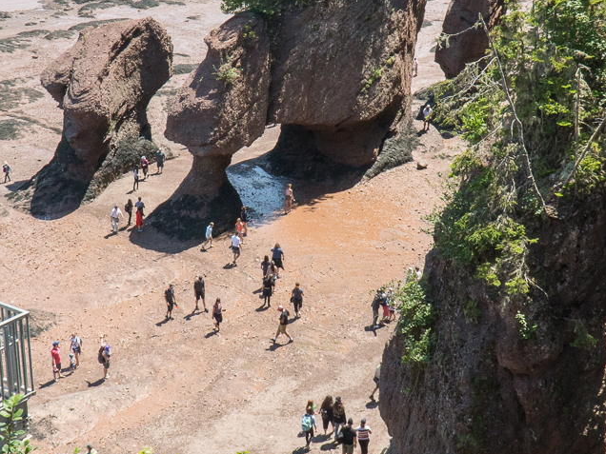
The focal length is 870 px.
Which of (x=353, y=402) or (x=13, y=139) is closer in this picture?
(x=353, y=402)

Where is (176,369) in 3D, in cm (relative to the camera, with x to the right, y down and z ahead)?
(-315, 354, 2190)

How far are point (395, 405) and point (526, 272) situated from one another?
384cm

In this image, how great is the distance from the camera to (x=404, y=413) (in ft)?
49.6

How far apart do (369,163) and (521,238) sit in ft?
62.5

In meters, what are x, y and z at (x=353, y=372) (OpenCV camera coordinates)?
(1.21, 3.54, 21.58)

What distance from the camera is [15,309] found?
48.6ft

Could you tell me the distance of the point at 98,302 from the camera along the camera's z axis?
24.8m

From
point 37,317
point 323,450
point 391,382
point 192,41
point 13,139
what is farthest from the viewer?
point 192,41

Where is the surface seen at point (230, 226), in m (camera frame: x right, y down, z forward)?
(-2.38, -0.05, 28.28)

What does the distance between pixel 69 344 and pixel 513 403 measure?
1312cm

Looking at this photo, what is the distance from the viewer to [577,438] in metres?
14.2

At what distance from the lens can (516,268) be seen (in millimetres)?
12718

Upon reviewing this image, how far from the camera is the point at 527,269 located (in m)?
13.0

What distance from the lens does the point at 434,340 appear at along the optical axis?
1428 centimetres

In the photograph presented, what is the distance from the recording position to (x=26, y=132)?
3649 centimetres

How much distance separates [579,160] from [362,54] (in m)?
17.4

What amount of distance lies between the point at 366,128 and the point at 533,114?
18.2 m

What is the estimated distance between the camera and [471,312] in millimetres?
13579

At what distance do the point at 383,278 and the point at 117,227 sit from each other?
29.5ft

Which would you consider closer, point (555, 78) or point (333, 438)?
point (555, 78)

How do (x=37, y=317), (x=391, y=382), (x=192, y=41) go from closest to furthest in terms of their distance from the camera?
(x=391, y=382) → (x=37, y=317) → (x=192, y=41)

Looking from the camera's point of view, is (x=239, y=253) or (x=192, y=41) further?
(x=192, y=41)
